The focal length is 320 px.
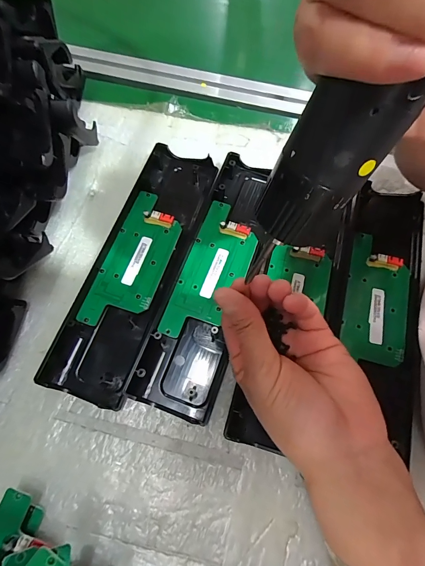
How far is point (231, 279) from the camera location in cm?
28.2

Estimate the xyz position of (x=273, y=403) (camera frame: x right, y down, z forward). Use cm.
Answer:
(3.2, 6.3, 16.7)

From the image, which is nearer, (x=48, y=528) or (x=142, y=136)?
(x=48, y=528)

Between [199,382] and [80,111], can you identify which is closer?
[199,382]

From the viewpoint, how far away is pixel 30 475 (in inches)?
9.26

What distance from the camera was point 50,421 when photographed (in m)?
0.25

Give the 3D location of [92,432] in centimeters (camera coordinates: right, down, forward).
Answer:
(-9.3, 11.6, 24.6)

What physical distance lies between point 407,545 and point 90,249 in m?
0.30

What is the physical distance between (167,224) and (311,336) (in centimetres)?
16.9

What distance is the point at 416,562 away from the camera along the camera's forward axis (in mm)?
154

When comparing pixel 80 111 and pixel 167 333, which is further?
pixel 80 111

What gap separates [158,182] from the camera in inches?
12.76

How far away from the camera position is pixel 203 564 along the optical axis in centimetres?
21.7

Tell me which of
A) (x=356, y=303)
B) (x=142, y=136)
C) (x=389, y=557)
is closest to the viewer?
(x=389, y=557)

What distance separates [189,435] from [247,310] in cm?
12.9

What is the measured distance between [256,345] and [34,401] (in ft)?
0.63

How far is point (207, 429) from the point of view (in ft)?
0.81

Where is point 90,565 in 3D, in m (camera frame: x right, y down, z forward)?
(-0.082, 0.192, 0.214)

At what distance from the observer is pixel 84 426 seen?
0.25 metres

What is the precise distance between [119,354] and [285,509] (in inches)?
6.70

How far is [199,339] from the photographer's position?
0.27m

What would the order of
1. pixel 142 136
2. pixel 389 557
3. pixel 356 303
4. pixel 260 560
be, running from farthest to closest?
pixel 142 136
pixel 356 303
pixel 260 560
pixel 389 557

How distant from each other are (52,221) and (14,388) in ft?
0.52
